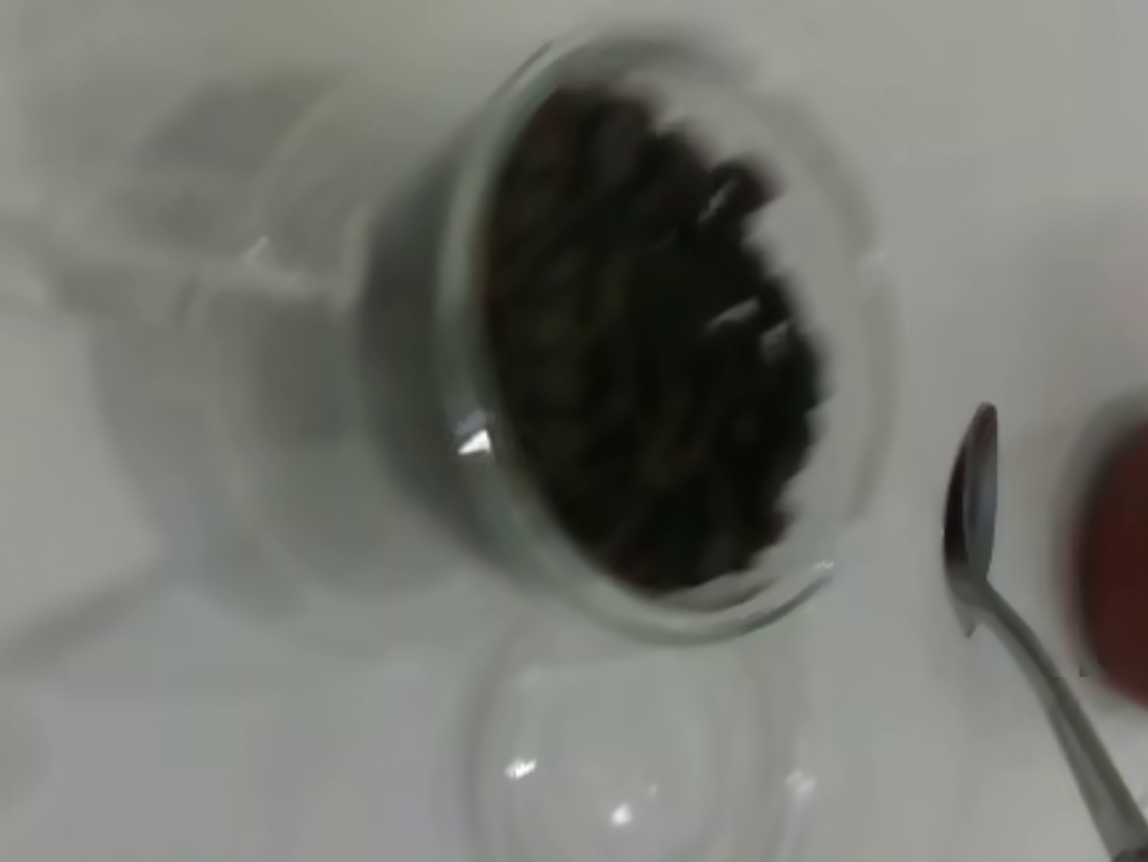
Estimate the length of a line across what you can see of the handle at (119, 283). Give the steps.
Real span ~ 1.4 cm
Opposite edges: (112, 320), (129, 237)
Apparent span = sqrt((129 - 112)**2 + (320 - 237)**2) = 85 px
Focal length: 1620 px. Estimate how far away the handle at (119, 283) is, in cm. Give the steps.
Distance = focal length * real span / apparent span = 1620 * 1.4 / 85 = 26.7 cm
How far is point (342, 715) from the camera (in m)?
0.298
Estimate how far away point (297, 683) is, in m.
0.291
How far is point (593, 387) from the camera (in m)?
0.225
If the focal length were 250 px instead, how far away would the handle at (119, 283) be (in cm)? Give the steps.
Distance = focal length * real span / apparent span = 250 * 1.4 / 85 = 4.1 cm
